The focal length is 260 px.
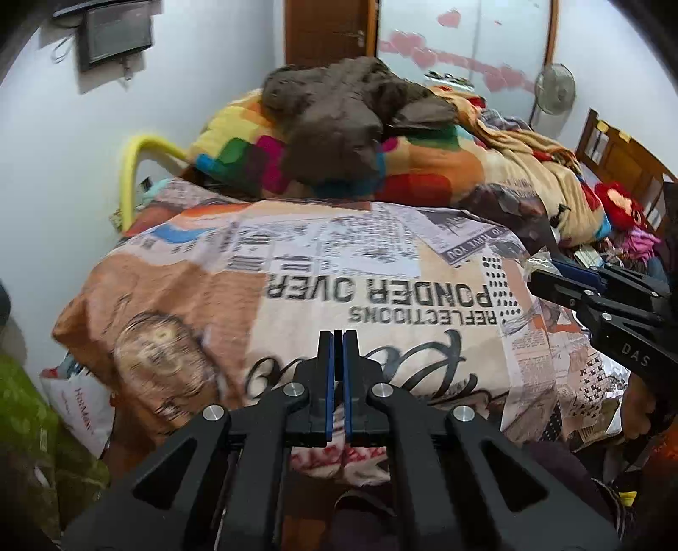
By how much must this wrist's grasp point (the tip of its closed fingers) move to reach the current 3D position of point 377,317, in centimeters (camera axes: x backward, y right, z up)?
(-19.4, 4.9, -2.2)

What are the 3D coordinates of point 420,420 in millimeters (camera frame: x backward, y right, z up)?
(-63, 23, -42)

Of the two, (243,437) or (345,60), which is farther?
(345,60)

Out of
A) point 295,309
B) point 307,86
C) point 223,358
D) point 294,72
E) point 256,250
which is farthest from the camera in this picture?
point 294,72

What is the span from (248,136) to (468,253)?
624 mm

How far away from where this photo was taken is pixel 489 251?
40.8cm

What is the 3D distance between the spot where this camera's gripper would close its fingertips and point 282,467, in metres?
0.082

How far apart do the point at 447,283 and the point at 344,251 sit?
163 mm

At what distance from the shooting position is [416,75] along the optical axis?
155.0 centimetres

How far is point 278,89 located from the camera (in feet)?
1.842

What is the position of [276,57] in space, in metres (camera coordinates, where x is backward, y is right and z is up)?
(-1.992, -0.675, 2.286)

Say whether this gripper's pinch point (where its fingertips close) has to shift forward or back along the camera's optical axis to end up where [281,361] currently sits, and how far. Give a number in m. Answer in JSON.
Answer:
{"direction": "forward", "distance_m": 0.156}

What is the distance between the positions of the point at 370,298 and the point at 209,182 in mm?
640

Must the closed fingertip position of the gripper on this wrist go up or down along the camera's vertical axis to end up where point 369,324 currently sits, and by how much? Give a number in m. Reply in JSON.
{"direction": "down", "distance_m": 0.030}

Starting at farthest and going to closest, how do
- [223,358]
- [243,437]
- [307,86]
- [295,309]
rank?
[307,86], [295,309], [223,358], [243,437]

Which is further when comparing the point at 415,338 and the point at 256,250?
the point at 256,250

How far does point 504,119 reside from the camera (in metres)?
0.637

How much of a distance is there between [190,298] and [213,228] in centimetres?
14.8

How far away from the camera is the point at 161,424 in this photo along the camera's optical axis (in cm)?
24.8

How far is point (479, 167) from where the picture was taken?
1.675 ft

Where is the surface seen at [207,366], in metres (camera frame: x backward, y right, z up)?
(-0.285, -0.168, -0.119)

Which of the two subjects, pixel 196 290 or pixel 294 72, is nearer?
pixel 196 290

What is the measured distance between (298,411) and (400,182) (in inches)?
21.43

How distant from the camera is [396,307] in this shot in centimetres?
33.5

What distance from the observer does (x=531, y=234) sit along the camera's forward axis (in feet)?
1.578

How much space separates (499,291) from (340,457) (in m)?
0.334

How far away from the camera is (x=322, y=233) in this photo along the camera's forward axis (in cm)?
43.0
